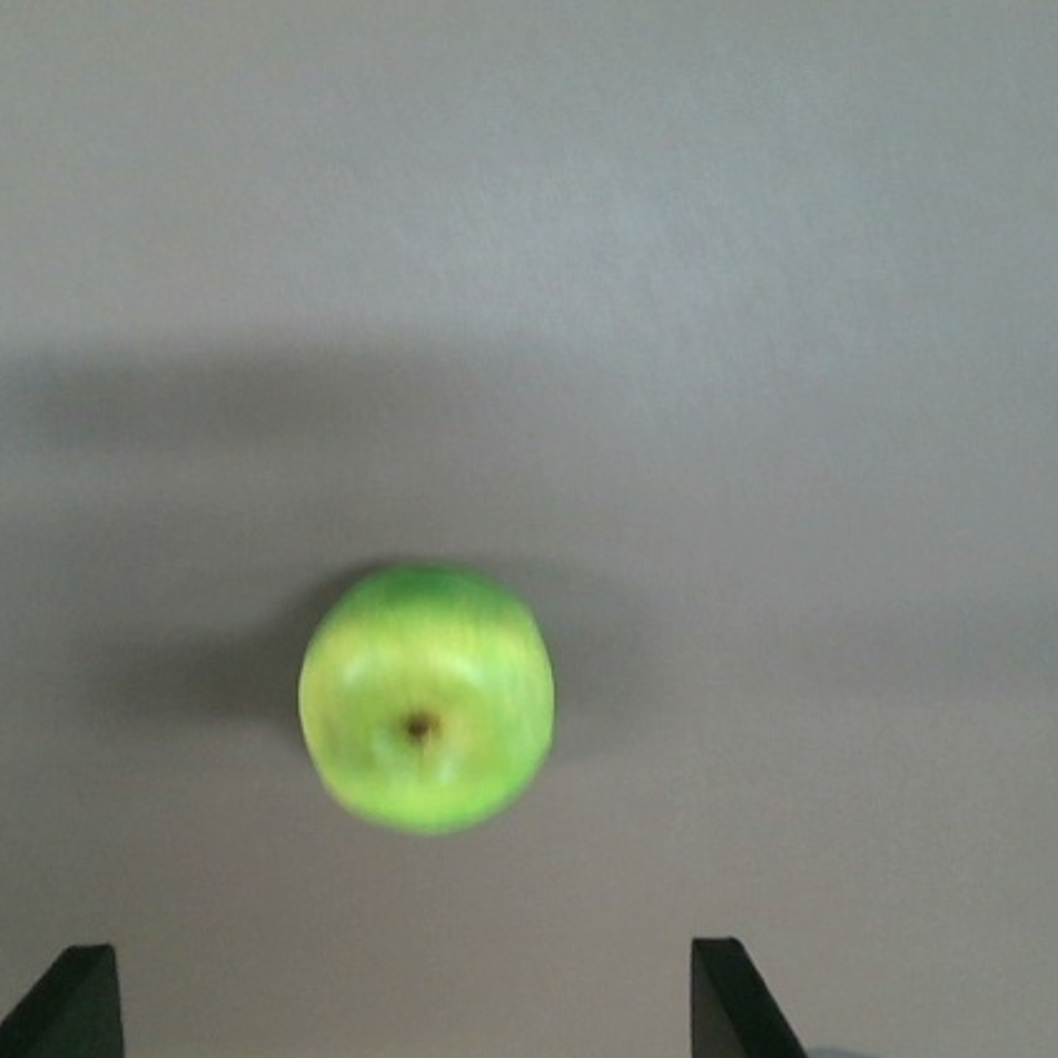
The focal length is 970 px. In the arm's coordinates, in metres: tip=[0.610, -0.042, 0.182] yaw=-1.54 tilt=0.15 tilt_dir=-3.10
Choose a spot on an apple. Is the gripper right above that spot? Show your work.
Apple: at (427, 670)
Going straight down, the gripper lands at: (427, 702)
Gap right in the picture ≈ 0.000 m
Gap up in the picture ≈ 0.010 m
Picture right, in the arm's axes = (cos(yaw), sin(yaw)) = (cos(-1.54), sin(-1.54)) = (0.031, -1.000)
Picture up, in the arm's axes = (-sin(yaw), cos(yaw)) = (1.000, 0.031)
Move = gap right · picture right + gap up · picture up = 0.000 · (0.031, -1.000) + 0.010 · (1.000, 0.031) = (0.010, 0.000) m
New position = tip + move = (0.610, -0.042) + (0.010, 0.000) = (0.620, -0.042) m
Length of the move = √(0.010² + 0.000²) = 0.010 m
Lined up (within 0.02 m)? 0.010 < 0.02, so yes
